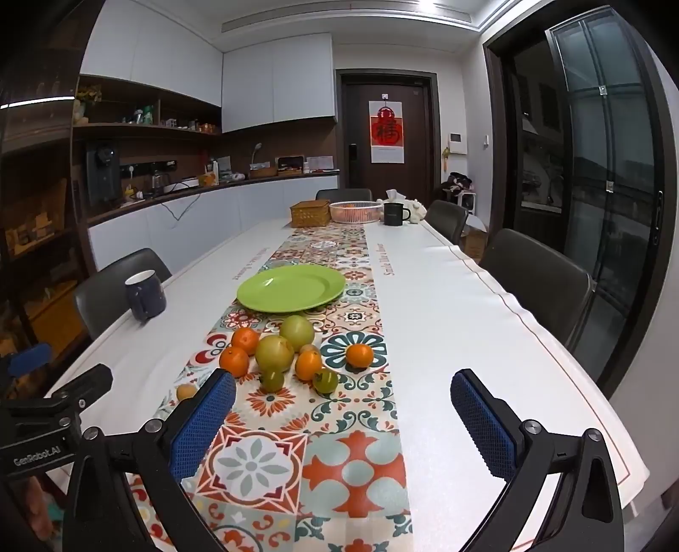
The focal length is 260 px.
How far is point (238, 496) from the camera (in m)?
0.163
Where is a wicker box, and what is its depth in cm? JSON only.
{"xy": [307, 213], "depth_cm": 110.3}
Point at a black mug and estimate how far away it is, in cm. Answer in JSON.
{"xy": [147, 301], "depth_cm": 42.7}
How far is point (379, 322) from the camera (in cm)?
41.6
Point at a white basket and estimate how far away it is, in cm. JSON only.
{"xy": [343, 211], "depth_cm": 114.6}
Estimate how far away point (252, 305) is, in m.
0.453
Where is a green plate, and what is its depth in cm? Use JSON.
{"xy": [300, 286], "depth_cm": 54.2}
